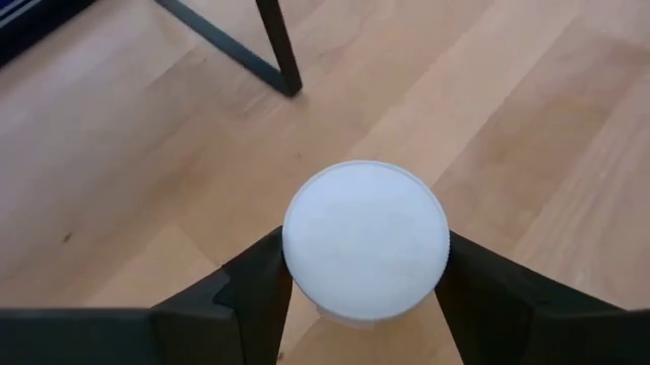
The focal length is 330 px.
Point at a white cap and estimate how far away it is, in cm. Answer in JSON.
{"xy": [367, 229], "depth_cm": 8.8}
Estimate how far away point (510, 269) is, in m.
0.072
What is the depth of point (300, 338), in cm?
14.7
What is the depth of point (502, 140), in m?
0.175
